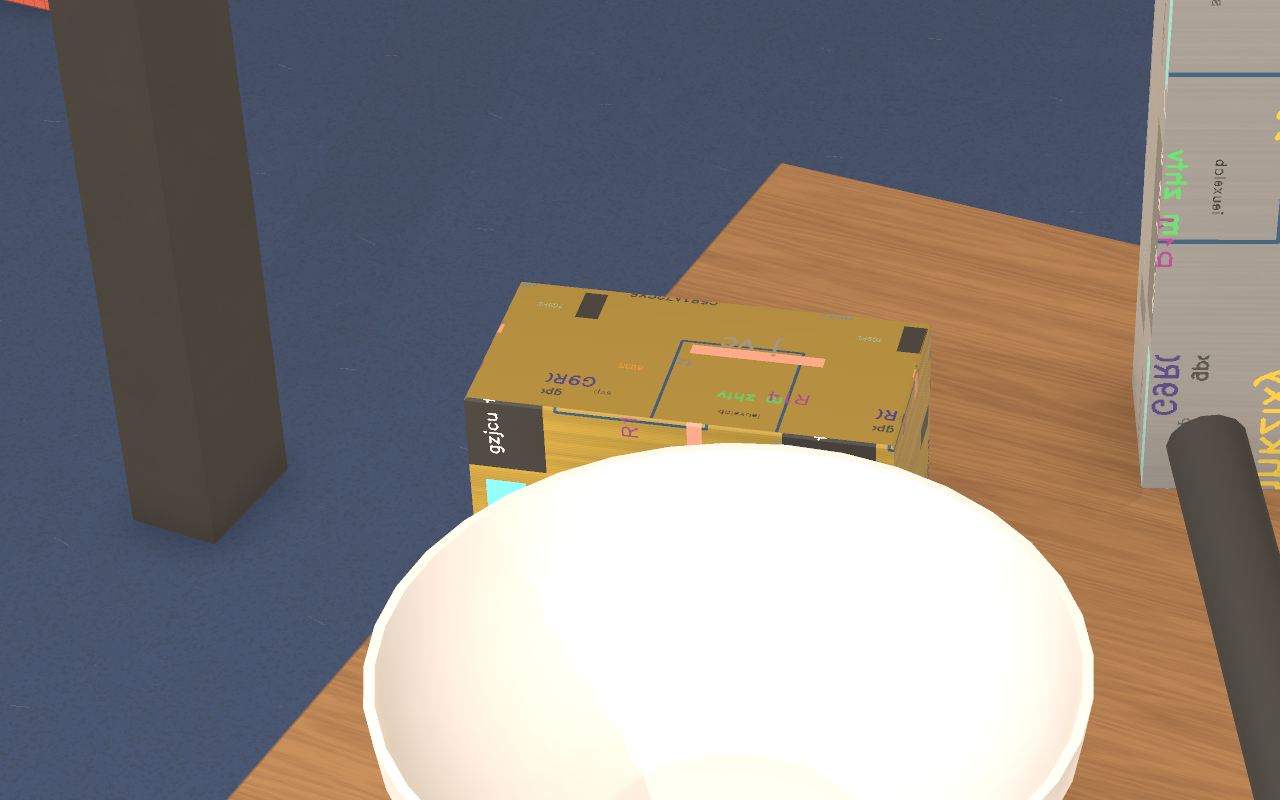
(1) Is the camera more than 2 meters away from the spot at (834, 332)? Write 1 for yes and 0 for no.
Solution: 0
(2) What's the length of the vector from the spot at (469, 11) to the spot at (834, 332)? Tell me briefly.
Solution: Looks like 2.04 meters.
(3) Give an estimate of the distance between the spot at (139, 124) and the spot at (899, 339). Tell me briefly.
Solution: Roughly 1.25 meters.
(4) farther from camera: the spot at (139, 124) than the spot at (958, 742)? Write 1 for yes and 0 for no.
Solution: 1
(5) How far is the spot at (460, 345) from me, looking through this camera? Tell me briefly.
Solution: Maybe 2.56 meters.
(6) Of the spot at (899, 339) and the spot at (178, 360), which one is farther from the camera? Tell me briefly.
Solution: The spot at (178, 360) is the more distant one.
